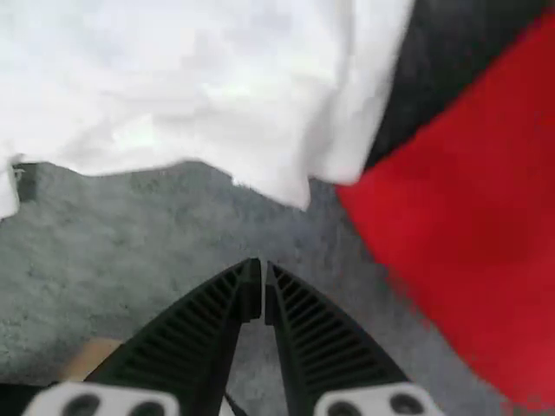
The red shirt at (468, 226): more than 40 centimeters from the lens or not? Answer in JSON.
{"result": false}
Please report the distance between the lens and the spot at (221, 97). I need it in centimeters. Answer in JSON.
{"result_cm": 19.1}
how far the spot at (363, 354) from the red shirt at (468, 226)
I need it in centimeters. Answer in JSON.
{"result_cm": 9.5}
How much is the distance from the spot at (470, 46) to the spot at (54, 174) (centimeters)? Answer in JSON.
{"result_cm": 22.0}
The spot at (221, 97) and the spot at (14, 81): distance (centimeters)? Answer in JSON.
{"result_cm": 10.3}
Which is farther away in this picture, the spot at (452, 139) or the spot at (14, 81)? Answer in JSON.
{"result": "spot at (14, 81)"}
